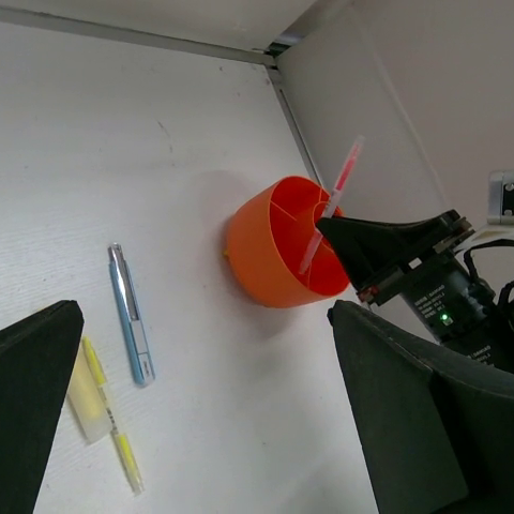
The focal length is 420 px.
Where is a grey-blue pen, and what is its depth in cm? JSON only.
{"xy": [130, 315], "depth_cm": 40.8}
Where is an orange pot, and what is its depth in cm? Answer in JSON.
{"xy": [270, 230], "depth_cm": 44.1}
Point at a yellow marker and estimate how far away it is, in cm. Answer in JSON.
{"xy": [120, 439], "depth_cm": 37.2}
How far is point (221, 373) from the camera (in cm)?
46.3
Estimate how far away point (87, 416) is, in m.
0.357
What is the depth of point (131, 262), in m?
0.435
